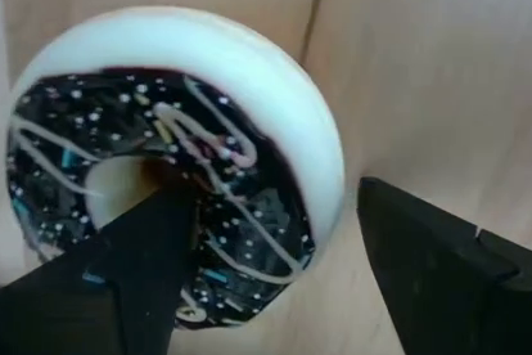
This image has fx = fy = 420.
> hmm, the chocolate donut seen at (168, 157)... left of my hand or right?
left
